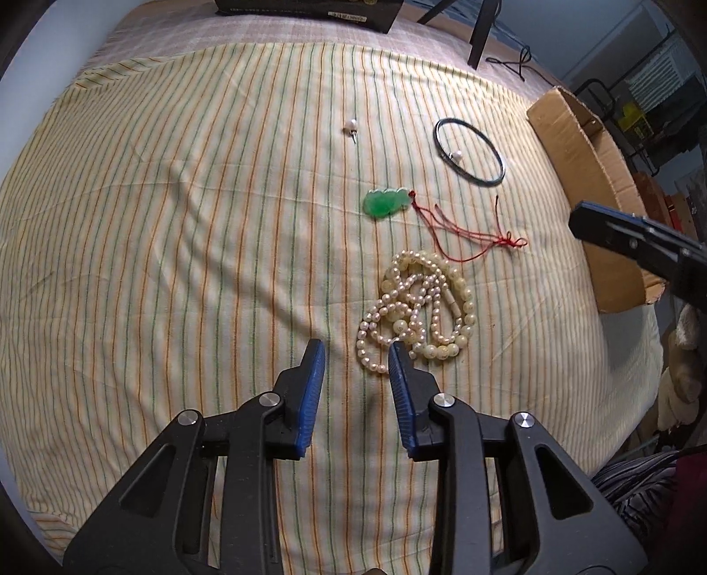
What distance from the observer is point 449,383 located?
144 millimetres

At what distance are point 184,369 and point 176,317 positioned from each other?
27mm

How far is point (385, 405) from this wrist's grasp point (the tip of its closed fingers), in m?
0.04

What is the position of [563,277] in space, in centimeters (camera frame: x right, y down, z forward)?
(18.5, -0.1, 18.9)

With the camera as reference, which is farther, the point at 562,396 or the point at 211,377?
the point at 562,396

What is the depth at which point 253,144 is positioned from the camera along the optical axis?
149 millimetres

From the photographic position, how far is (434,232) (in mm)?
164

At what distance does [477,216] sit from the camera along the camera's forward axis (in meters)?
0.18

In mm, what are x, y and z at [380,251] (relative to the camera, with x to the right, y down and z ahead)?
(15, -15, 152)

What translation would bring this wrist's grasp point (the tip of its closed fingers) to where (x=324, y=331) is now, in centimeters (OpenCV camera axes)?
(-1.5, -0.8, 0.4)

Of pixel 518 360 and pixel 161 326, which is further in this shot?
pixel 518 360

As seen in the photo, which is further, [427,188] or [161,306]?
[427,188]

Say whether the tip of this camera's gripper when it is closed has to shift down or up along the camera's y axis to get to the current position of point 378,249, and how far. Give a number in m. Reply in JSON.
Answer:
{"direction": "up", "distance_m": 0.051}

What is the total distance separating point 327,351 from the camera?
13.2 centimetres

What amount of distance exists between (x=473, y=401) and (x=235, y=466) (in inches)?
5.62

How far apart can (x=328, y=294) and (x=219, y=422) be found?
0.09 meters

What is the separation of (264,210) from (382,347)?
0.319 ft

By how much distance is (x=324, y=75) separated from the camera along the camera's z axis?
180 mm

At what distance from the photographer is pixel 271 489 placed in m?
0.04

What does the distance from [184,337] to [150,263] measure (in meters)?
0.04

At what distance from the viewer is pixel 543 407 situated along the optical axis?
0.15 m

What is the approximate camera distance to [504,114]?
0.23m

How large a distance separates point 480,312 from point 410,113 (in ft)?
0.54

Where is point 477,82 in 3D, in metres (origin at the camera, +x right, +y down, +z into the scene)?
(0.144, -0.229, 0.232)

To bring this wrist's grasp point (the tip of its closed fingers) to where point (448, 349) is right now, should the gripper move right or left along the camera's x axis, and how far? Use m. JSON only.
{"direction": "right", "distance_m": 0.055}
